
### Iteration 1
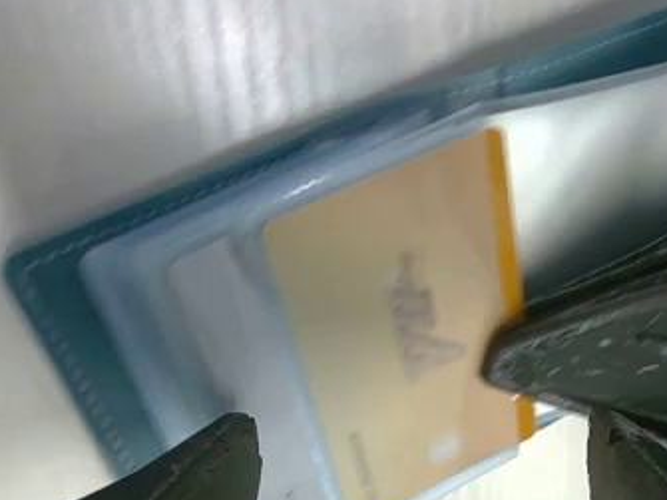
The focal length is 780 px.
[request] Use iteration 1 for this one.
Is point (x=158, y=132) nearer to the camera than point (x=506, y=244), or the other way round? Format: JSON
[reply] {"value": "point (x=158, y=132)"}

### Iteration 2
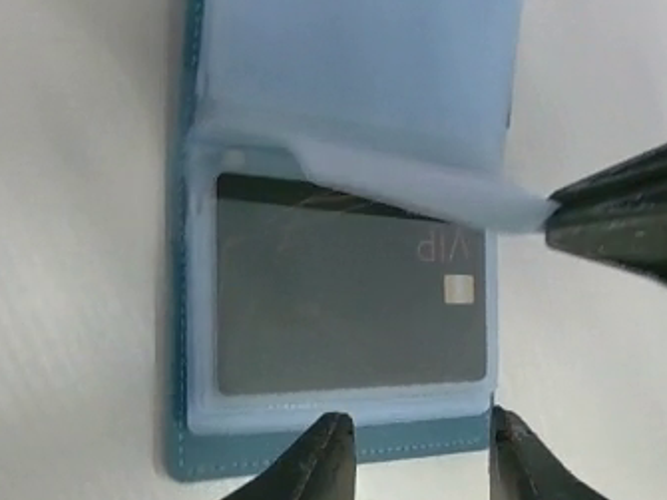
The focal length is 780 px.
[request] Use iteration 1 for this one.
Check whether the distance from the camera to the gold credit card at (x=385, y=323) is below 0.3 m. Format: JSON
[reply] {"value": true}
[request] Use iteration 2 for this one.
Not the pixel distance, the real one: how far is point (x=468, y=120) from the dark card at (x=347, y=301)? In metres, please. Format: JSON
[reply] {"value_m": 0.065}
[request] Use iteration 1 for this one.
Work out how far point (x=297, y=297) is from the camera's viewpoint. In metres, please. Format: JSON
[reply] {"value_m": 0.150}
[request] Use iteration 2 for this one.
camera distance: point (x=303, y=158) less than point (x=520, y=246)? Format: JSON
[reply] {"value": true}
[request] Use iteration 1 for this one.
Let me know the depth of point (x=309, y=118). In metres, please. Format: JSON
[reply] {"value_m": 0.151}
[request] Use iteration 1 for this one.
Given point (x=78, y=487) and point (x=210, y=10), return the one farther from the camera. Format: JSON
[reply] {"value": "point (x=78, y=487)"}
